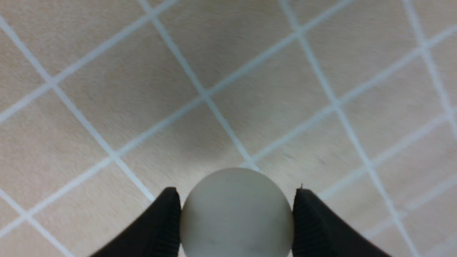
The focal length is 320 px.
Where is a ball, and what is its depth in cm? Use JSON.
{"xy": [237, 223], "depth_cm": 9.9}
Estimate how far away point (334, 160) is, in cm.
16.0
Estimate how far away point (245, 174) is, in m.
0.110
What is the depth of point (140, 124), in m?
0.139
